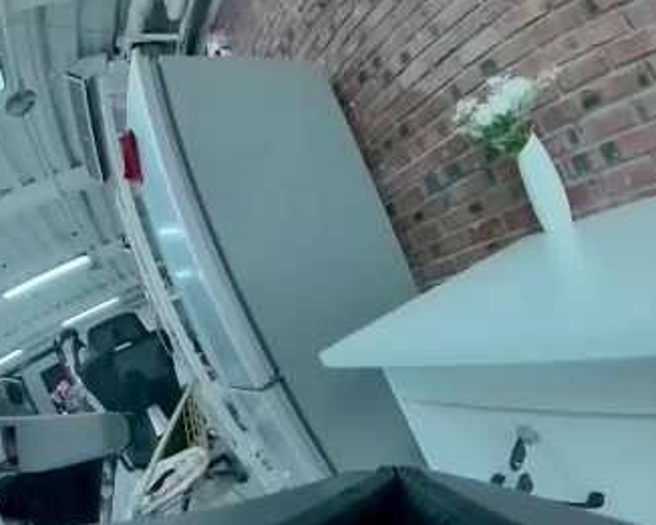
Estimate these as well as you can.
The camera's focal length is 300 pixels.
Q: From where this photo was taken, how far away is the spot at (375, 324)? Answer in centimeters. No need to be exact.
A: 36 cm
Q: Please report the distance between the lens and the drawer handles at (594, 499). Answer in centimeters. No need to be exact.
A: 14 cm
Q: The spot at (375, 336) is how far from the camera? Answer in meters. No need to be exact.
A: 0.30 m
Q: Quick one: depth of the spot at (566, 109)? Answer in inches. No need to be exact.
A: 20 in
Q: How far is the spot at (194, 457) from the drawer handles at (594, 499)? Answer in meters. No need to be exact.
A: 1.20 m
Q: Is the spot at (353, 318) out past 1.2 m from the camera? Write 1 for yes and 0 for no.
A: 0
